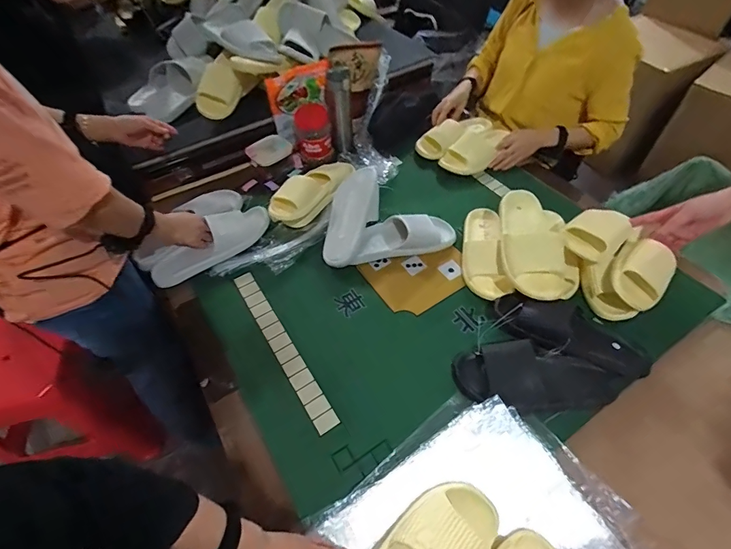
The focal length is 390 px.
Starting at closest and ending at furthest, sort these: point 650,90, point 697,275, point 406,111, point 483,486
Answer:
point 483,486 → point 697,275 → point 406,111 → point 650,90

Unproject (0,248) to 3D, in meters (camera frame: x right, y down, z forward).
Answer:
(-0.562, -0.039, 0.596)

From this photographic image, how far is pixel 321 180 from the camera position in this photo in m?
0.922

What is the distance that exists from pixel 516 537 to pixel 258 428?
0.428 m

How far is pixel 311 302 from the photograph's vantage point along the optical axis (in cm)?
79.4

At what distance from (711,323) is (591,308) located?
210 millimetres

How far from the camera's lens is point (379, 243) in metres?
0.844

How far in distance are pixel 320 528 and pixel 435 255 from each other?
551 millimetres

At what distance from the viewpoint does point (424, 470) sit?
58.0 cm

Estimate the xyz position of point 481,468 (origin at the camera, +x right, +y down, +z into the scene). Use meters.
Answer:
(0.174, 0.291, 0.581)

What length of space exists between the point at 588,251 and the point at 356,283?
44.8cm

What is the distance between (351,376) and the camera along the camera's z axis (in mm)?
707

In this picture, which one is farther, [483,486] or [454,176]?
[454,176]

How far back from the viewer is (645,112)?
1543 millimetres

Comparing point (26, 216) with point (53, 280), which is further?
point (53, 280)

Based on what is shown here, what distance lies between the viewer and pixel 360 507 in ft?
1.838

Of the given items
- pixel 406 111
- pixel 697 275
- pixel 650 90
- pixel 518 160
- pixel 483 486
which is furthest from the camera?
pixel 650 90

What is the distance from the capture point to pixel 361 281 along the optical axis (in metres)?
0.824

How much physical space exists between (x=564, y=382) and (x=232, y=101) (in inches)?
40.59

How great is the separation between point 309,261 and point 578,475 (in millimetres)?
618

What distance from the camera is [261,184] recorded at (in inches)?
40.29

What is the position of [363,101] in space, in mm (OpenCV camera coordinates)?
(-7, -490, 1096)

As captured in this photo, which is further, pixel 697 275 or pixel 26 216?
pixel 697 275
